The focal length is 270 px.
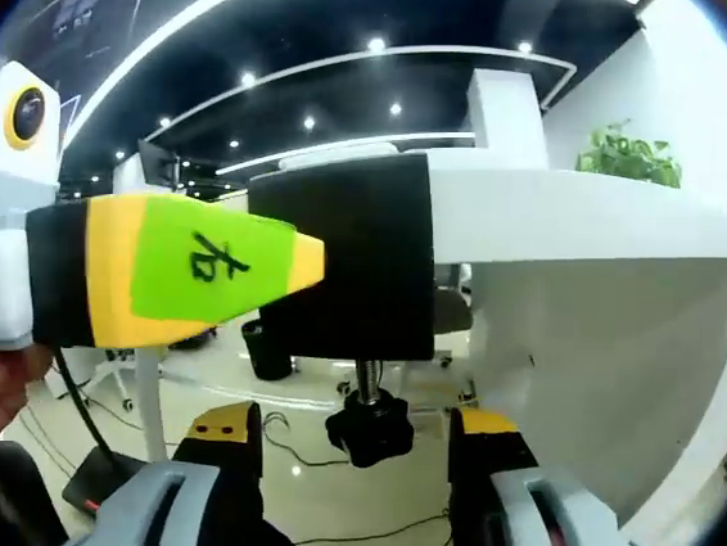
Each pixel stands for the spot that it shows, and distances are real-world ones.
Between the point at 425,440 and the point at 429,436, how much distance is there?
25 millimetres

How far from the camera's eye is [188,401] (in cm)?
102.6

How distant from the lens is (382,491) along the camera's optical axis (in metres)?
0.603

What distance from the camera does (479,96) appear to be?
2.459 meters

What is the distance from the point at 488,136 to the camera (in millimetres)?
2507

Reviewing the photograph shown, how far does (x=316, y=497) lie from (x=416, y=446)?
0.382 m

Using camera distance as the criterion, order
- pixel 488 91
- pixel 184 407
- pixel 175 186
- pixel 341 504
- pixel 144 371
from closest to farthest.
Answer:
pixel 144 371
pixel 341 504
pixel 184 407
pixel 175 186
pixel 488 91

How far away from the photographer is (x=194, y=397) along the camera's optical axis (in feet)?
3.495

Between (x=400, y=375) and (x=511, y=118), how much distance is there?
9.700 ft

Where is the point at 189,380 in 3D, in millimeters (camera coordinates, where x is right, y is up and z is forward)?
(-985, -608, 1218)

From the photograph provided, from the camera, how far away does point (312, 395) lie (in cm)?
113.9

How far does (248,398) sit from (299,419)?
0.319 meters

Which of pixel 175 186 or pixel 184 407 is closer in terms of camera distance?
pixel 184 407

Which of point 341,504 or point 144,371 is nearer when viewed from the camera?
point 144,371

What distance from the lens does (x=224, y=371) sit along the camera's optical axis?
1.342m

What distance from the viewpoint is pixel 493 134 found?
8.164ft

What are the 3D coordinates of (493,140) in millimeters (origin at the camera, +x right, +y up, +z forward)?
(1446, 1472, 2505)

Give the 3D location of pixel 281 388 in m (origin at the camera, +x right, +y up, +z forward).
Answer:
(-0.397, -0.563, 1.196)

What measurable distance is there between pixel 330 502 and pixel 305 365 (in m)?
0.900

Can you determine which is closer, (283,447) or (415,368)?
(283,447)

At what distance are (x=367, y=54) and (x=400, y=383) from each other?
10.398 feet

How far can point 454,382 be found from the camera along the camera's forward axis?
3.752 feet

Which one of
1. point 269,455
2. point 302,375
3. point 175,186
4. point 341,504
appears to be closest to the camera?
point 341,504
